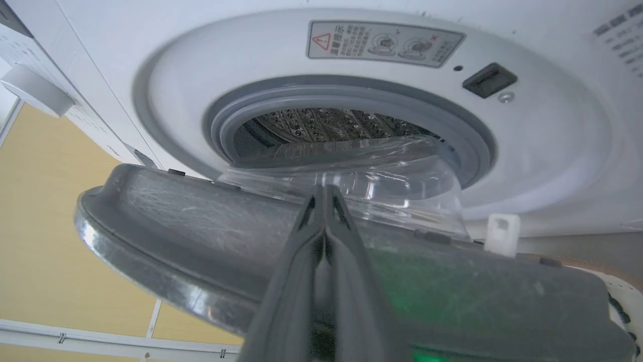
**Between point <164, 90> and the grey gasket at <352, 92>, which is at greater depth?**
point <164, 90>

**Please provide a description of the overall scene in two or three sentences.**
The photo shows the front of a white front-loading washing machine with its round door open and a perforated metal drum visible inside. Clear plastic material lies across the lower part of the opening, and a warning label with a red triangle is affixed above it. The dark fingers of a gripper extend into the foreground, and a yellowish surface is visible to the left.

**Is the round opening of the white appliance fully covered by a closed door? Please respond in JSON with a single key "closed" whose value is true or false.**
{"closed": false}

